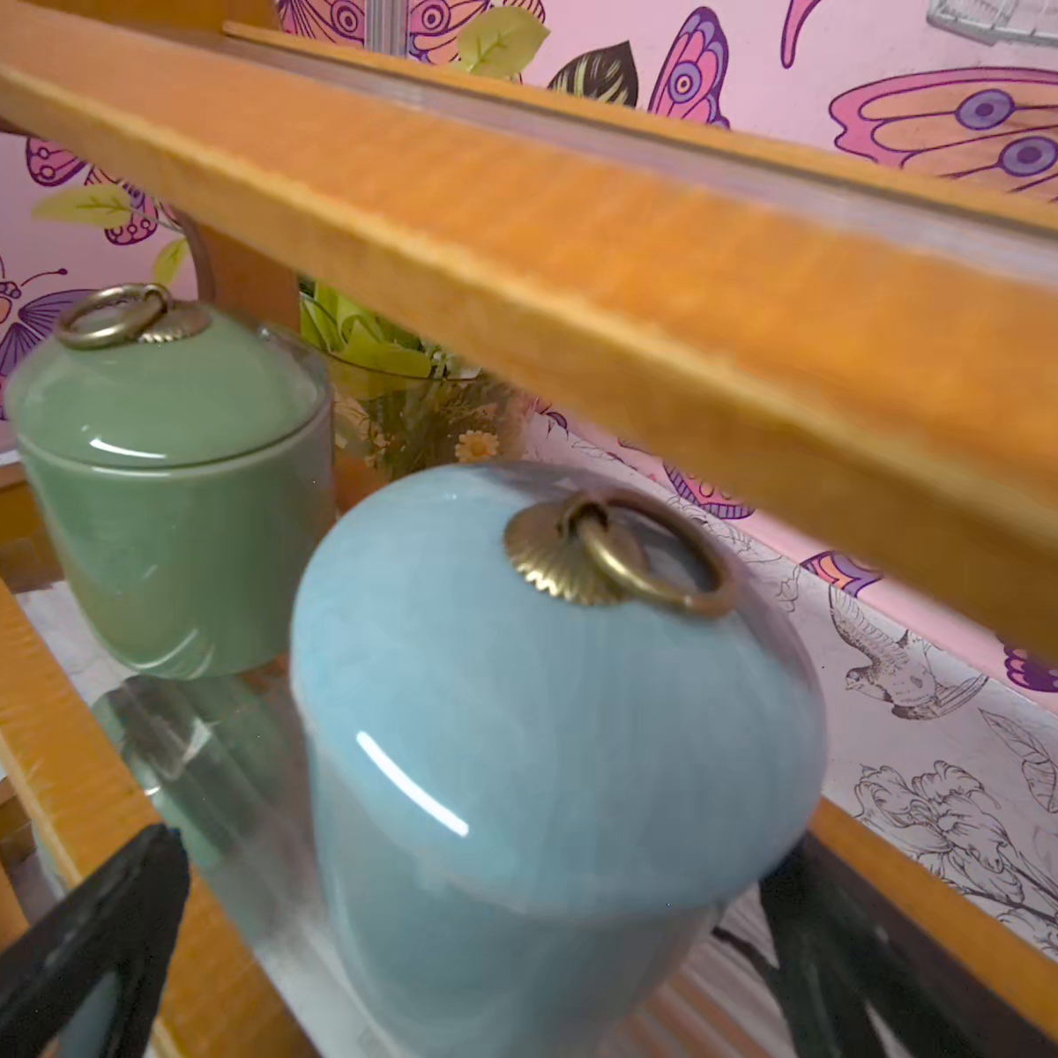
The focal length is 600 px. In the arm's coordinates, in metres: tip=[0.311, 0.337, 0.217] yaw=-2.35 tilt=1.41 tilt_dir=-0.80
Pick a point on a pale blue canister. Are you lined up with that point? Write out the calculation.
Pale blue canister: pixel (550, 732)
Spot straight below the gripper: (471, 859)
Offset right in the picture: about 0.006 m
Offset up in the picture: about -0.004 m
Picture right, in the arm's axes = (cos(yaw), sin(yaw)) = (cos(-2.35), sin(-2.35)) = (-0.703, -0.711)
Picture up, in the arm's axes = (-sin(yaw), cos(yaw)) = (0.711, -0.703)
Move = offset right * picture right + offset up * picture up = 0.006 * (-0.703, -0.711) + (-0.004) * (0.711, -0.703) = (-0.007, -0.001) m
Goal = tip + move = (0.311, 0.337) + (-0.007, -0.001) = (0.304, 0.336) m
Length of the move = sqrt((-0.007)^2 + (-0.001)^2) = 0.007 m
Lined up (within 0.02 m)? 0.007 < 0.02, so yes
